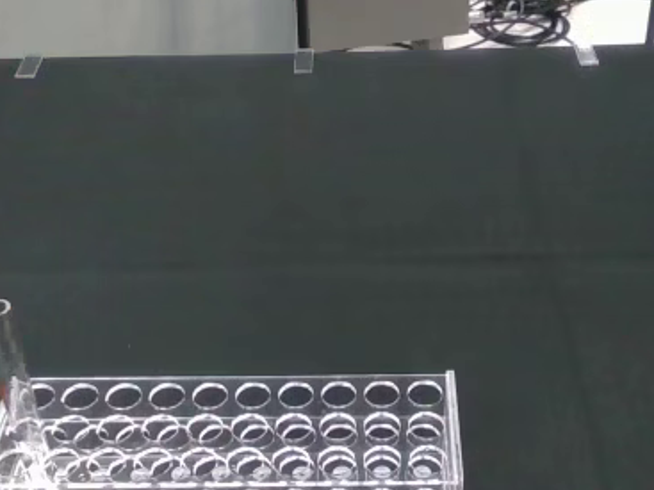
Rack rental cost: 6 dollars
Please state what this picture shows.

The picture shows a clear rack with rows of round holes on a dark surface, with a transparent tube partly visible at the left edge.

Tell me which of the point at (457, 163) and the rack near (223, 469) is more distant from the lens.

point at (457, 163)

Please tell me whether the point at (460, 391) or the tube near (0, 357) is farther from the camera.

point at (460, 391)

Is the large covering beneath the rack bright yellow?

No, the covering is dark.

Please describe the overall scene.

A transparent rack with rows of round holes stands on a dark covering, and part of a clear tube is visible at the left edge. Pieces of tape are placed along the far edge of the covering. Beyond it, pale surfaces and a bundle of dark cables can be seen.

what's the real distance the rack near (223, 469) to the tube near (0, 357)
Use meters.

0.140

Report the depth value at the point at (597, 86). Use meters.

1.006

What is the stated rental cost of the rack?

The stated rental cost is 6 dollars.

